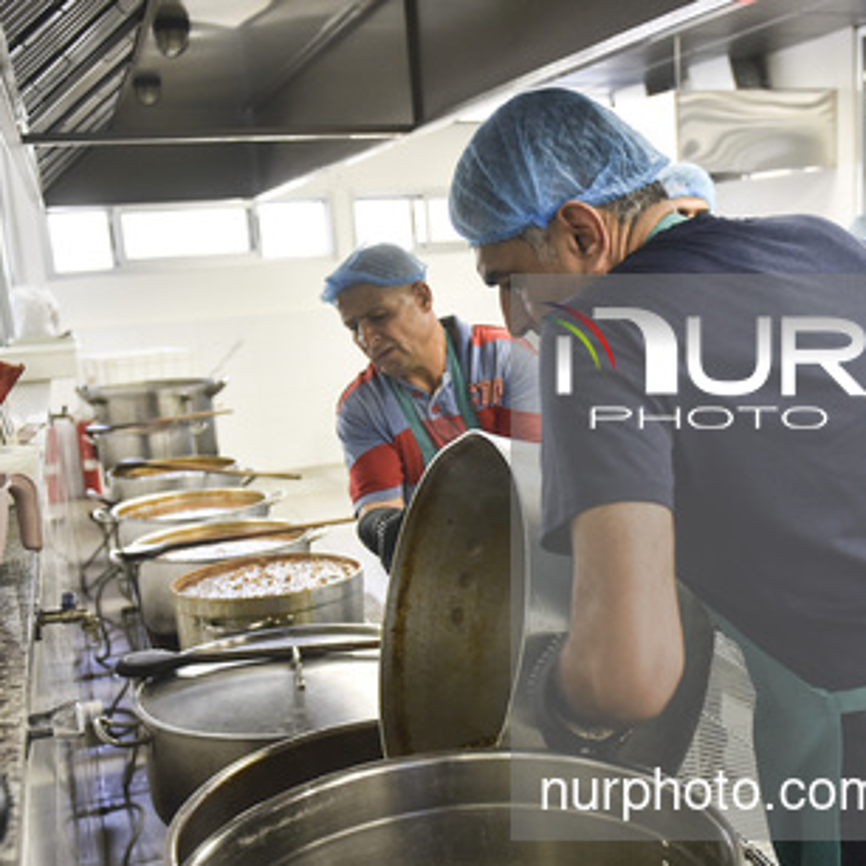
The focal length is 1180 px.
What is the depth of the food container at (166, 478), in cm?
290.8
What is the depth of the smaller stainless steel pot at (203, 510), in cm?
261.3
